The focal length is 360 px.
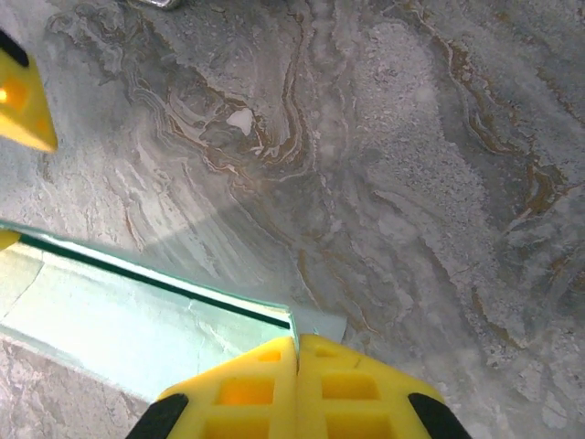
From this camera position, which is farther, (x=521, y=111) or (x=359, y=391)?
(x=521, y=111)

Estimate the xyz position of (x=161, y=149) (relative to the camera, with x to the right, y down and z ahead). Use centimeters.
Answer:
(-10.0, -5.3, 26.9)

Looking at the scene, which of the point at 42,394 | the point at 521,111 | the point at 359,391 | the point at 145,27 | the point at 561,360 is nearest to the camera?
the point at 359,391

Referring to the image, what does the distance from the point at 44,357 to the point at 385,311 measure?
23.9 centimetres

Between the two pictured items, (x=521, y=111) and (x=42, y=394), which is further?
(x=42, y=394)

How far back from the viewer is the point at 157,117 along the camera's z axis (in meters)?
0.276

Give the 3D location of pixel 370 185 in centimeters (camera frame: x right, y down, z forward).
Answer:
(5.0, -2.2, 23.0)

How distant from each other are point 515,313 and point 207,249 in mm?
192

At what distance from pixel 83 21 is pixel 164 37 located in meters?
0.088

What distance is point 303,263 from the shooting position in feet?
0.750

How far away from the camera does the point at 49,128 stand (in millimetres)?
148

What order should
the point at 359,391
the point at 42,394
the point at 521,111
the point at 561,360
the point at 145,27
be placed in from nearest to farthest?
the point at 359,391
the point at 561,360
the point at 521,111
the point at 42,394
the point at 145,27

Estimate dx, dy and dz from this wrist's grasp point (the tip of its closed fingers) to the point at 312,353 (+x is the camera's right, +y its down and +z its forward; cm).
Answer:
(0.3, -0.5, -1.3)

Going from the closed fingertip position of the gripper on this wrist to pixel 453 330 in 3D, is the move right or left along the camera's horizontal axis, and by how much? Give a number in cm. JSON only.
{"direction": "right", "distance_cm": 9.0}

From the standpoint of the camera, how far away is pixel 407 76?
24.1cm

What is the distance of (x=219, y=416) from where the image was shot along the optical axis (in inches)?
2.34

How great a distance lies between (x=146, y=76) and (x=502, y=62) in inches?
10.29

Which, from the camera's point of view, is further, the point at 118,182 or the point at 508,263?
the point at 118,182

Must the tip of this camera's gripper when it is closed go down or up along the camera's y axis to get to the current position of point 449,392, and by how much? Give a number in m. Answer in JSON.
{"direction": "down", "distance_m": 0.060}

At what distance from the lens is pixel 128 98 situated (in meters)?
0.286

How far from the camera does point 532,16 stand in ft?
0.761

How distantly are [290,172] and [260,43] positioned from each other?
10.9 cm

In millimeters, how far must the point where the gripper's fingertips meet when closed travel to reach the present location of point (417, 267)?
141

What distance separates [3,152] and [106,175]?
109 mm

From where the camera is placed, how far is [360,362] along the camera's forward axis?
0.247 feet

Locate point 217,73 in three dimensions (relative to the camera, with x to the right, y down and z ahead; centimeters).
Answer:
(-5.9, -11.3, 27.3)

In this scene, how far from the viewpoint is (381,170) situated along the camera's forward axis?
0.758 ft
